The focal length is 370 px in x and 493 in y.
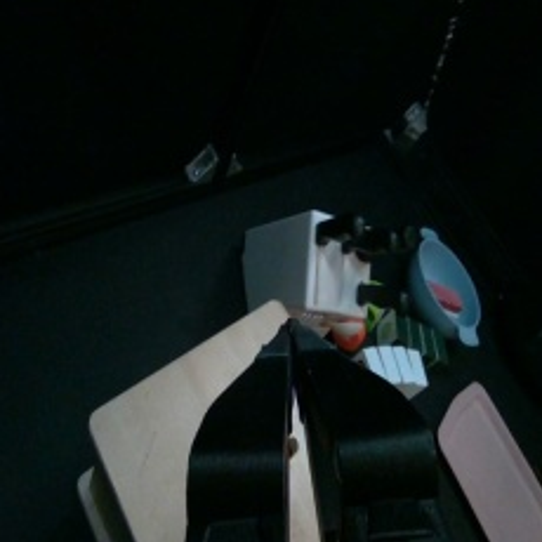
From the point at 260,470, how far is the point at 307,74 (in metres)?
0.413

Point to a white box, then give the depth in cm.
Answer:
(305,255), 31.0 cm

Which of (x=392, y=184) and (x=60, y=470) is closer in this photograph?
(x=60, y=470)

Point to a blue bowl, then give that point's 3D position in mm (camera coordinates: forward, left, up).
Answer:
[444,291], at (542, -259, -23)

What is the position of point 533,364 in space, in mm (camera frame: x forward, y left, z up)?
(537, -397, -106)

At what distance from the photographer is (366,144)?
0.649 meters

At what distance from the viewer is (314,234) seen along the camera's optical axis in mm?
312

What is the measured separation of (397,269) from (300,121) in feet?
0.699

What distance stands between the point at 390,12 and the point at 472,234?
1.166ft

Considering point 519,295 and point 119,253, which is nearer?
point 119,253

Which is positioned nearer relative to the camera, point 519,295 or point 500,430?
point 500,430

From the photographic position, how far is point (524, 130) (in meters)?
0.600

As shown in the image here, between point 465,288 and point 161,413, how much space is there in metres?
0.502

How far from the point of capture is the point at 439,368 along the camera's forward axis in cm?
48.0

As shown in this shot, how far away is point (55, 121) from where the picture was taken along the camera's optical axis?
0.899 ft

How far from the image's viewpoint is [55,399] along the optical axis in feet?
0.904

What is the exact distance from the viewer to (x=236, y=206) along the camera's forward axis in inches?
17.50

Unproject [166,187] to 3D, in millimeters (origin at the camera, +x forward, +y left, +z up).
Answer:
(384, 107, 64)

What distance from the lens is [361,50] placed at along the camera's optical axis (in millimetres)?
470
